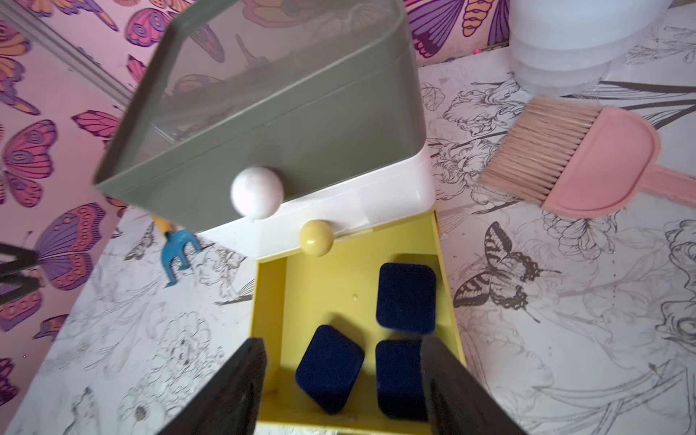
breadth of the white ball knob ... 0.029 metres
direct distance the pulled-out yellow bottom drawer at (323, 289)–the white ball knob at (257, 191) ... 0.191 metres
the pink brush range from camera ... 0.234 metres
